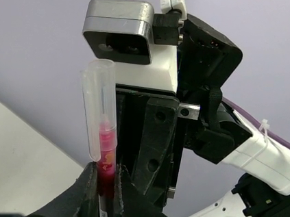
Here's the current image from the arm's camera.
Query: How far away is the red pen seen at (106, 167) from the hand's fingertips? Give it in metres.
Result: 0.018 m.
